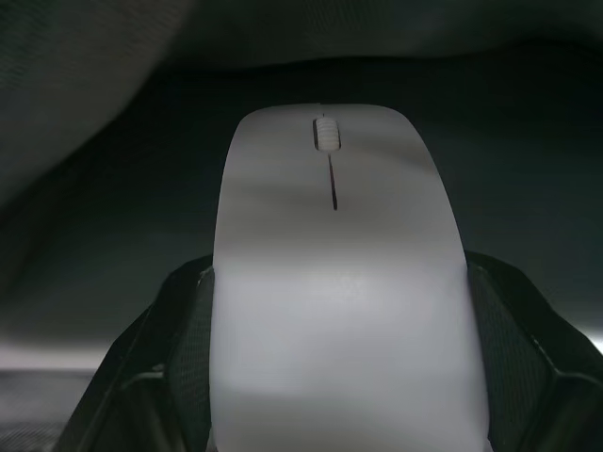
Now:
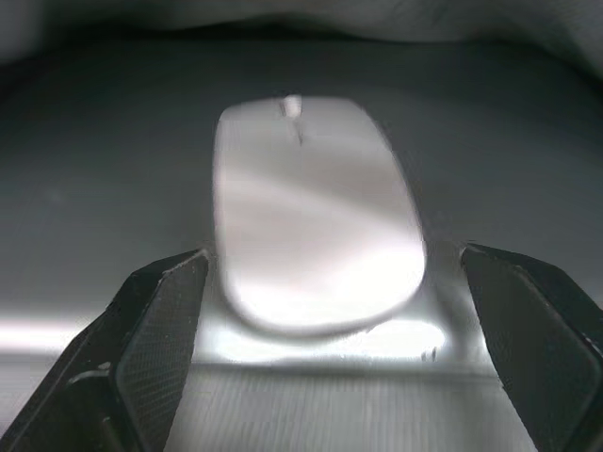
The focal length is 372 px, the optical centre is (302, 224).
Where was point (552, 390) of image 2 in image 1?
on the gripper
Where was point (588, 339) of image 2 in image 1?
on the gripper
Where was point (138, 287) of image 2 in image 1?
on the gripper
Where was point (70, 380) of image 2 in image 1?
on the gripper
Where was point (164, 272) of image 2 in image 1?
on the gripper
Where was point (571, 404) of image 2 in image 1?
on the gripper
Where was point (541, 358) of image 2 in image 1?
on the gripper
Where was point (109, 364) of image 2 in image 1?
on the gripper
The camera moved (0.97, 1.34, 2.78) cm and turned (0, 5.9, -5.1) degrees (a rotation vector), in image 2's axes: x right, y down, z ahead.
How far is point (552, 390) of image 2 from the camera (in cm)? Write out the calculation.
Match in image 1: it moves with the camera, so can't triangulate
Depth by eye ~ 6.5 cm
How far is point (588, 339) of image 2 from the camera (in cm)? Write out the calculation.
Match in image 1: it moves with the camera, so can't triangulate
Depth by eye ~ 5.8 cm
